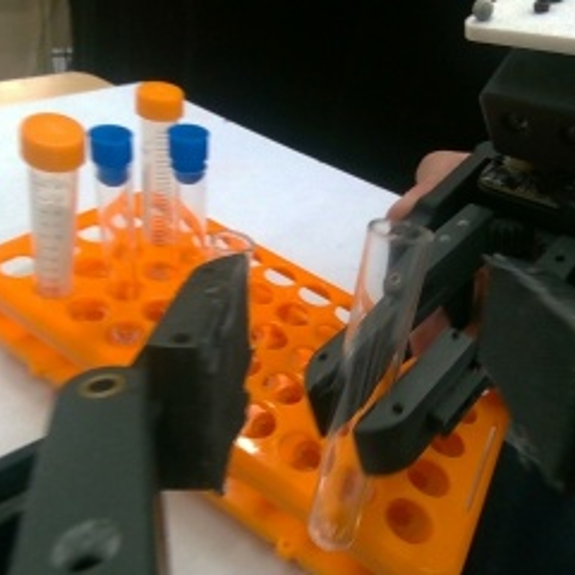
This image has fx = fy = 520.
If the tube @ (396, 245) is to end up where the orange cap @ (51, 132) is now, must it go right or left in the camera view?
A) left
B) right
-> A
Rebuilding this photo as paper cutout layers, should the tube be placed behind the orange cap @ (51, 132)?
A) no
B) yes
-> A
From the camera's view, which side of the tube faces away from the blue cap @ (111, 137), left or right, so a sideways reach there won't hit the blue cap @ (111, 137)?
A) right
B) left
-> A
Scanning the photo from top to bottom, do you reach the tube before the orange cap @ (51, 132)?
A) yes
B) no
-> B
